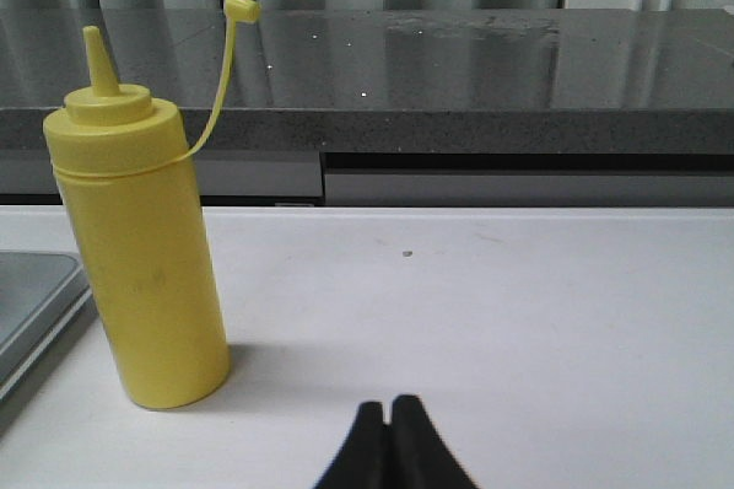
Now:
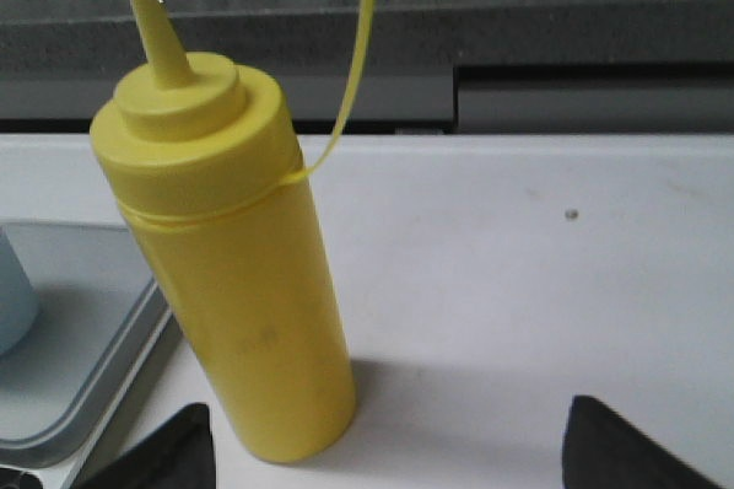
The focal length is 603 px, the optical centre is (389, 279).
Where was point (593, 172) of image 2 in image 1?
[425, 229]
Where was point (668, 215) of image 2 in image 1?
[474, 254]
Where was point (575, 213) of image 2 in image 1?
[410, 252]
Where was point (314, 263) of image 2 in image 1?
[194, 229]
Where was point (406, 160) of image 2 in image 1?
[284, 223]
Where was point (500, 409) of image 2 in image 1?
[340, 369]
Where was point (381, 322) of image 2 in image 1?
[253, 323]
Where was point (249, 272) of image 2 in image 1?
[146, 220]
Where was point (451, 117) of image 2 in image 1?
[319, 194]
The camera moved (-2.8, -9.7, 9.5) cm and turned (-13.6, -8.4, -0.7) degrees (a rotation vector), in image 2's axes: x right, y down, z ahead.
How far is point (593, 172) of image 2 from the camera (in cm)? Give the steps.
Match in image 1: (425, 229)
Lens distortion: small
Without the rotation = (425, 229) rotated by (13.6, 8.4, 0.7) degrees = (521, 77)
Parallax in y = 77 - 172 = -95 px
Pixels from centre = 77 - 279 = -202 px
Depth = (focal length * move down - pixels from centre * move ahead) / parallax = (603 * (-9.7) - (-202) * 9.5) / (-95) = (-5849.1 - (-1919)) / (-95) = -3930.1 / (-95) = 41.4 cm
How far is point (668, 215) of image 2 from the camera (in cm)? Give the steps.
Match in image 1: (474, 254)
Lens distortion: small
Without the rotation = (474, 254) rotated by (13.6, 8.4, 0.7) degrees = (574, 104)
Parallax in y = 104 - 215 = -111 px
Pixels from centre = 104 - 279 = -175 px
Depth = (focal length * move down - pixels from centre * move ahead) / parallax = (603 * (-9.7) - (-175) * 9.5) / (-111) = (-5849.1 - (-1662.5)) / (-111) = -4186.6 / (-111) = 37.7 cm
